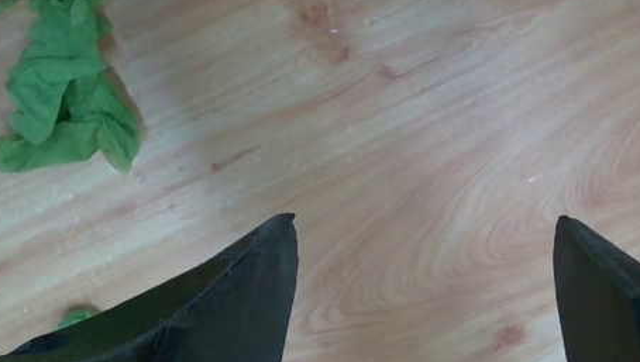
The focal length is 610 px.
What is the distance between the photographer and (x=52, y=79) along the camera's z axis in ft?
0.692

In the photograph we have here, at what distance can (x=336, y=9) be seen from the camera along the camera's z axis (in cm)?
23.4

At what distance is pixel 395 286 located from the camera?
27.2cm

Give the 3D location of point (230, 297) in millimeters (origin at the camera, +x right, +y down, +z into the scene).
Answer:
(-14, 19, 103)

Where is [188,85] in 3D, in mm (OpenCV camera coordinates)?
(-48, -36, 238)

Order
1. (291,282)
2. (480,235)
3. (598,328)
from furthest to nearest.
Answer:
(480,235) → (291,282) → (598,328)

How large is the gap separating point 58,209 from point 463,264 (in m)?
0.165

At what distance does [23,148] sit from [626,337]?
0.678 feet

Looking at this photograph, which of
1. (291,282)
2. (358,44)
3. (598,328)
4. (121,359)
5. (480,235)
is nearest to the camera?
(121,359)

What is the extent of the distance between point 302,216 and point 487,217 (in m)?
0.082

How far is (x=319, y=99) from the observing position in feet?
0.801

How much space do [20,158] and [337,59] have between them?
11.6 cm

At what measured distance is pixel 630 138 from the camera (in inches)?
10.34

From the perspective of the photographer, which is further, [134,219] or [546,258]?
[546,258]

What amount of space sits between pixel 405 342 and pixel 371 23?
14.5cm

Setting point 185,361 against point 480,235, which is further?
point 480,235

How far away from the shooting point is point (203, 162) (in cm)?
24.8

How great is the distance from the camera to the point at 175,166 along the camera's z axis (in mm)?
247

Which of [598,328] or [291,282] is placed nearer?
[598,328]

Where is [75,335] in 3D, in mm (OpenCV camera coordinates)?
(-30, 20, 84)

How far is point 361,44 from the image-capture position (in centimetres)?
23.9

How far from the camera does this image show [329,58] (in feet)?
0.786

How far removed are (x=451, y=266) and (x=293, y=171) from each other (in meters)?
0.084
